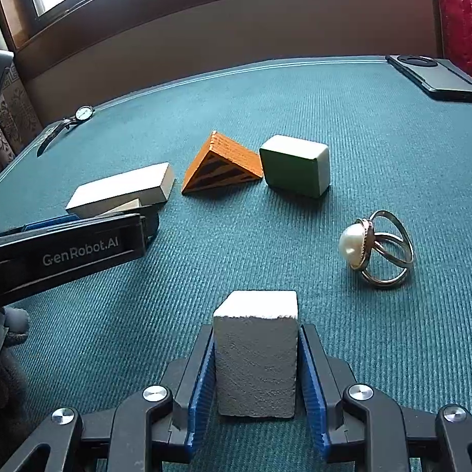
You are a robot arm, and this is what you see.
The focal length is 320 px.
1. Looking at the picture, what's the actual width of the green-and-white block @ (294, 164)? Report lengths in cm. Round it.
Looks like 4cm.
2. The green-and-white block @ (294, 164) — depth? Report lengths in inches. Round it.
7in or so.
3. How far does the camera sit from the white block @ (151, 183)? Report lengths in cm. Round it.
Approximately 21cm.
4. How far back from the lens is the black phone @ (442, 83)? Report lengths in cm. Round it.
That's 28cm.
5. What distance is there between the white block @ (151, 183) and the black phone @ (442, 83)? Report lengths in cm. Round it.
approx 32cm
